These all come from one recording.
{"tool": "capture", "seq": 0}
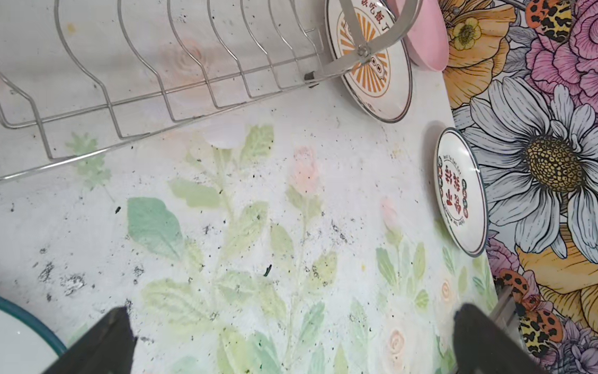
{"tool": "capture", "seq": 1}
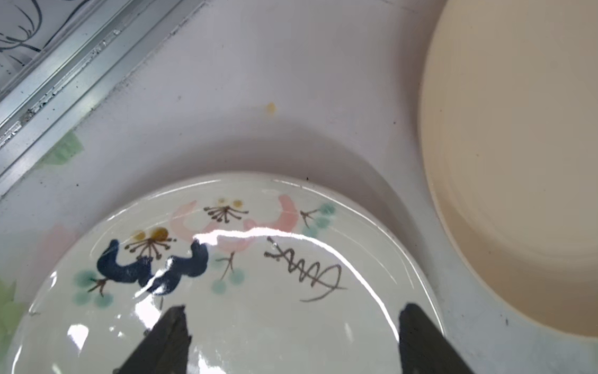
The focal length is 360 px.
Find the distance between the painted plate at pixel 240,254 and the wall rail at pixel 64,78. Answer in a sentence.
It comes to 13.9 cm.
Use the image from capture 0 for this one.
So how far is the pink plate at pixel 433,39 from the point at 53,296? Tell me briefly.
Somewhere around 64.3 cm.
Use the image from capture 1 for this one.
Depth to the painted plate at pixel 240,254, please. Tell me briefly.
Approximately 17.4 cm.
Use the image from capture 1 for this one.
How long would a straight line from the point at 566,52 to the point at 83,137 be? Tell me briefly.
24.7 cm or so.
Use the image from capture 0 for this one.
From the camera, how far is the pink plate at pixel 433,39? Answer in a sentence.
I'd estimate 62.5 cm.
